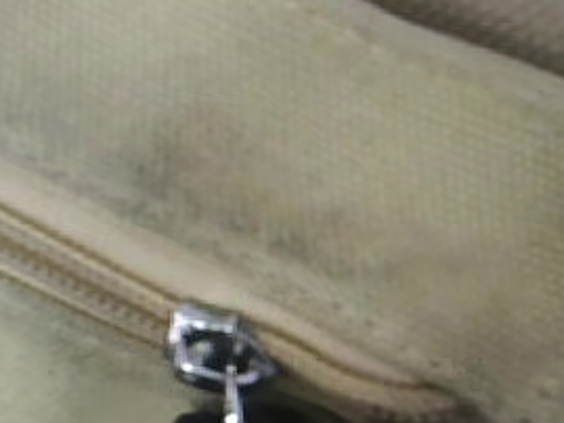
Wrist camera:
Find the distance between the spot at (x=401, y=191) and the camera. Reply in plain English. Along the camera's viewing axis, the spot at (x=401, y=191) is 0.11 m out.
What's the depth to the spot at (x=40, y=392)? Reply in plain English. Measured from the camera, the spot at (x=40, y=392) is 0.12 m away.
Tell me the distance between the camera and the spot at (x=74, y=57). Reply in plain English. Relative to the camera, the spot at (x=74, y=57) sits at a depth of 0.11 m.
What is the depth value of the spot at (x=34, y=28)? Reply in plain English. Looking through the camera, the spot at (x=34, y=28) is about 0.11 m away.
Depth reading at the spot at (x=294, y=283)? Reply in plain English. The z-distance from the camera to the spot at (x=294, y=283) is 0.11 m.
